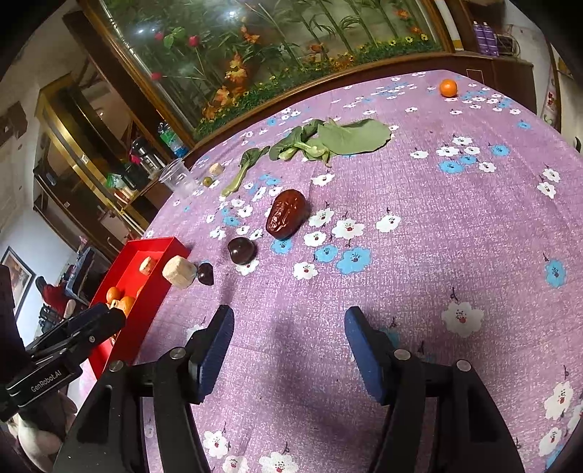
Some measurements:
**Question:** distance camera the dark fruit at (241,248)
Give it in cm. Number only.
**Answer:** 21.0

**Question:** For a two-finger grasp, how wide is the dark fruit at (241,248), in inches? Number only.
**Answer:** 1.0

